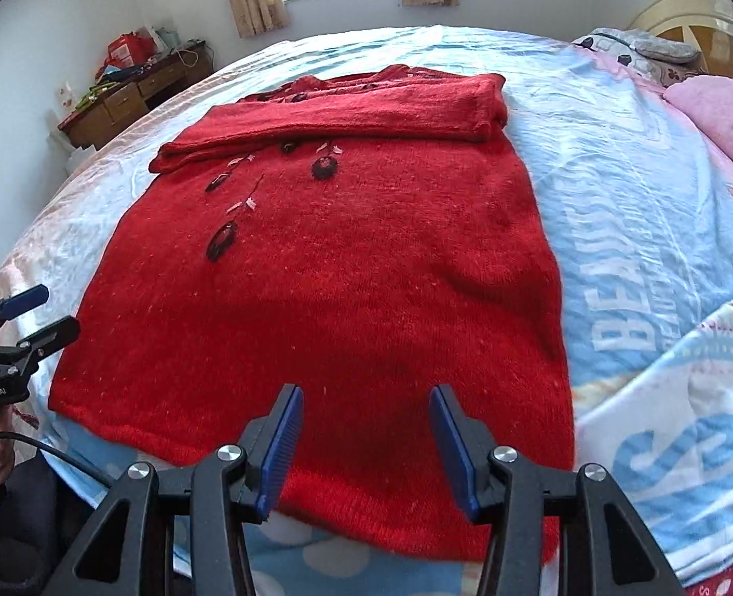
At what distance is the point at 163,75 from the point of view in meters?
1.387

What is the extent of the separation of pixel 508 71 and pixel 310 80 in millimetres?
306

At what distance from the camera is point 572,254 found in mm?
148

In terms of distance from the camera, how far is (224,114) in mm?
337

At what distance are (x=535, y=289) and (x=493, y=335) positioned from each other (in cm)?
3.3

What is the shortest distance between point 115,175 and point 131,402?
41.8cm

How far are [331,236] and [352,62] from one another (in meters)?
0.520

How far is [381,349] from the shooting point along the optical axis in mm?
136

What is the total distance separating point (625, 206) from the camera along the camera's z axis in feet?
0.526

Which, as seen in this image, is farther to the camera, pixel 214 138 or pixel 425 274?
pixel 214 138

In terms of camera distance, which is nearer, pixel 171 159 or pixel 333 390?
pixel 333 390

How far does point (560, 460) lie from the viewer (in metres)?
0.096

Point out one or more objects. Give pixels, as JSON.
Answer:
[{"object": "bed", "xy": [646, 242]}]

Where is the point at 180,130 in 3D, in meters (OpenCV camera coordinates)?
(-0.298, -0.274, 0.400)

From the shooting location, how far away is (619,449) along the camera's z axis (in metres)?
0.089

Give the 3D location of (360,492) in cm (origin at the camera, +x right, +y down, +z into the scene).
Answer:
(-0.2, 7.8, 11.1)

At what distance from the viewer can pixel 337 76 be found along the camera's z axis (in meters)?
0.425

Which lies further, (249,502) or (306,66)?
(306,66)
